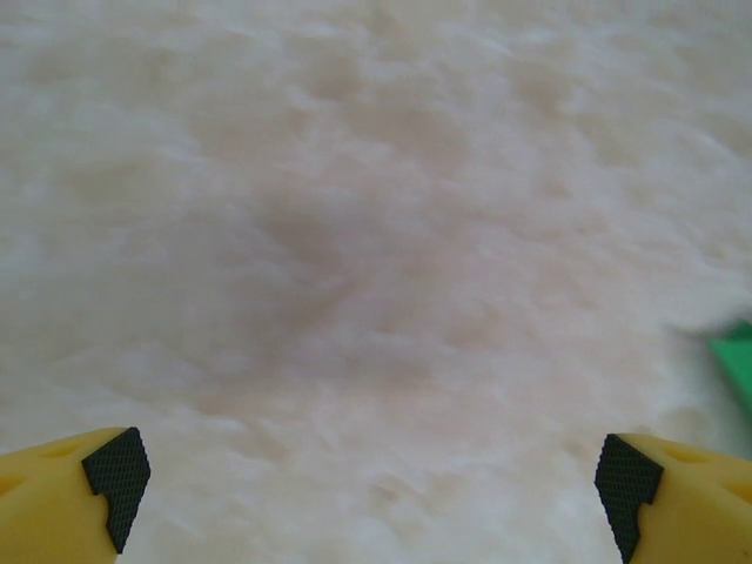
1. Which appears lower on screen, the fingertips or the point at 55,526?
The point at 55,526 is lower in the camera image.
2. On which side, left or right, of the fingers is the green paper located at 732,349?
Should be right.
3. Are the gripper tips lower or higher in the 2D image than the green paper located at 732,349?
The gripper tips are lower in the 2D image.
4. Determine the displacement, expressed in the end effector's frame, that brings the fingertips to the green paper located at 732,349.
Move the gripper 18.5 cm to the right, 6.0 cm down and 12.9 cm forward.
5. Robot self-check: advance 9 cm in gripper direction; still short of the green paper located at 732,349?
Yes
